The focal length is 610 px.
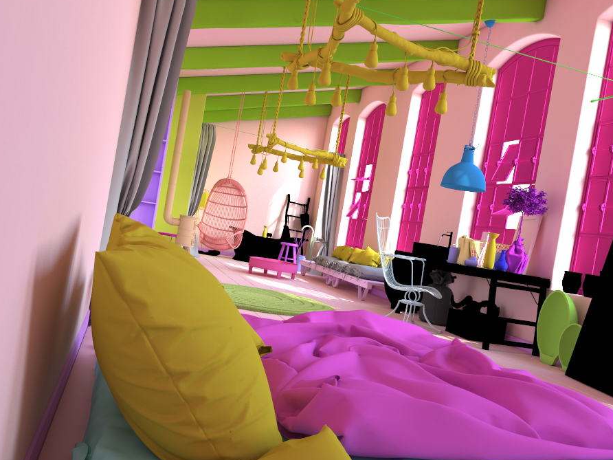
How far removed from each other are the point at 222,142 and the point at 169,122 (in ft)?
18.6

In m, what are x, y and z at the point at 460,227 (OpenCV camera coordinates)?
(2.12, -0.04, 8.44)

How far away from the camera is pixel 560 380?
516cm

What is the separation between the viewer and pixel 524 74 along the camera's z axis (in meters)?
7.95

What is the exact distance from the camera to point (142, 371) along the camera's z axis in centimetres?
144

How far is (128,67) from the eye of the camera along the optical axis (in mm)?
4116

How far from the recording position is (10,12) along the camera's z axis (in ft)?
2.47

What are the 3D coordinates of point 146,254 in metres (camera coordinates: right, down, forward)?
(-0.39, 0.06, 1.49)

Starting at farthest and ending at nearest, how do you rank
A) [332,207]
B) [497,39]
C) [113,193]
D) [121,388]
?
[332,207]
[497,39]
[113,193]
[121,388]

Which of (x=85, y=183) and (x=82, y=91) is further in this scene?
(x=85, y=183)

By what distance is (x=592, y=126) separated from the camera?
6.52 meters

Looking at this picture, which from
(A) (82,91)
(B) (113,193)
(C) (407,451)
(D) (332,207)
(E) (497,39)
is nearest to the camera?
(A) (82,91)

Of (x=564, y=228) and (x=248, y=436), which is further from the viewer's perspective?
(x=564, y=228)

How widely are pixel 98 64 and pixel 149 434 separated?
1.20 metres

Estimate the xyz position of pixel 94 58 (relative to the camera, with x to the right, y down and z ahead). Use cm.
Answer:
(-64, -52, 184)

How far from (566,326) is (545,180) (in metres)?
1.68

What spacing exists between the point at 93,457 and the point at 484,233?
7214 millimetres

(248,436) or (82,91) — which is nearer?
(248,436)

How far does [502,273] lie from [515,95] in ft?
9.58

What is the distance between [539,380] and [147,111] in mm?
3256

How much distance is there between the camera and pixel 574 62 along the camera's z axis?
6.69 m

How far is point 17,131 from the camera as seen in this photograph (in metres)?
0.90

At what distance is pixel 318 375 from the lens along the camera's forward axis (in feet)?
7.18
